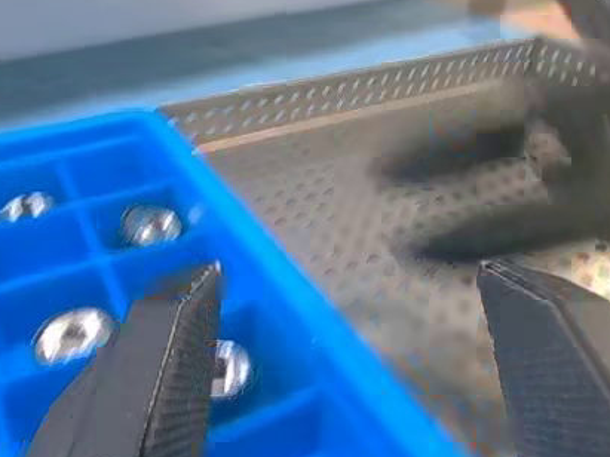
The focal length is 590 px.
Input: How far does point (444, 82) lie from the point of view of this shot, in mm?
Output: 553 millimetres
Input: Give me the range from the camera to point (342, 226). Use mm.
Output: 372 millimetres
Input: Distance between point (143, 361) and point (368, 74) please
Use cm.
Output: 46.1 centimetres
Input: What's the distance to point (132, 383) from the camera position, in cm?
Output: 6.8 centimetres
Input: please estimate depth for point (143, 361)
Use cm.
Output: 7.1 centimetres
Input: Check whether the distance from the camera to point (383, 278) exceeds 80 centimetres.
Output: no
